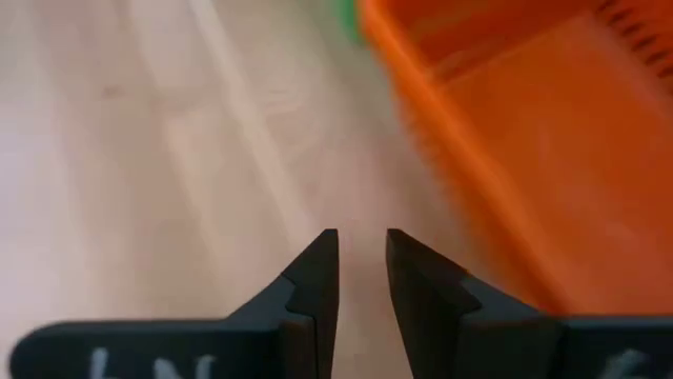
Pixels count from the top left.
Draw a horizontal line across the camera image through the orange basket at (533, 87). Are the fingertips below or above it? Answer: Below
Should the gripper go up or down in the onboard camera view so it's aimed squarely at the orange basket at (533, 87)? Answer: Up
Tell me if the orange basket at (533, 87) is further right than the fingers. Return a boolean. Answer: True
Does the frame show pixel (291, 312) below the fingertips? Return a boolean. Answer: True
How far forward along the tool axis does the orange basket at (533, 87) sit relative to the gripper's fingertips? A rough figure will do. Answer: About 0.05 metres
